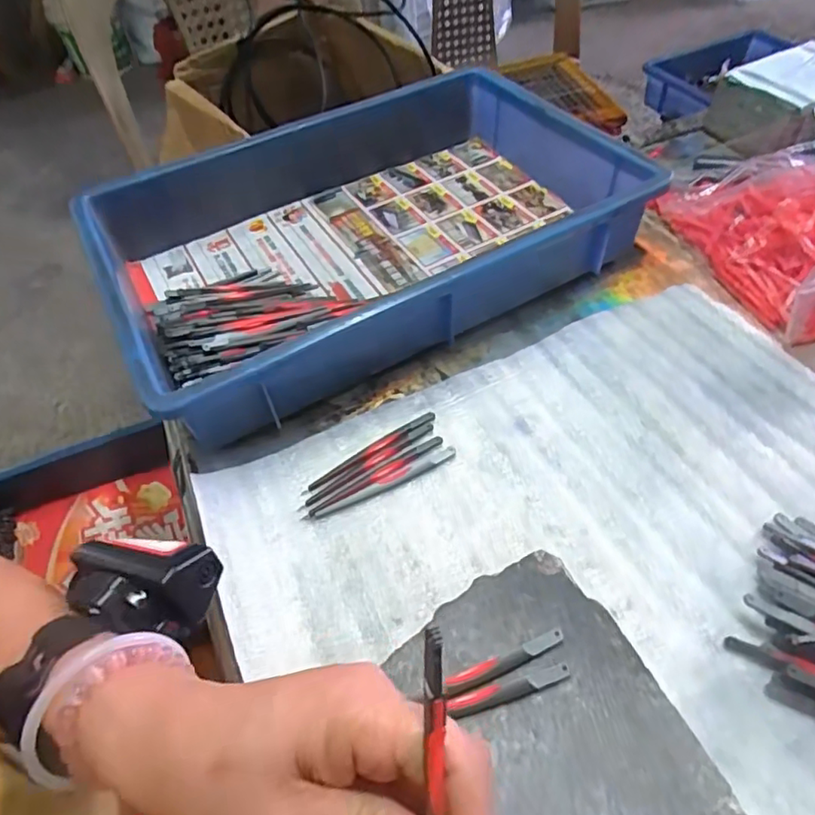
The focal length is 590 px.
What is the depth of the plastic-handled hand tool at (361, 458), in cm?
41.3
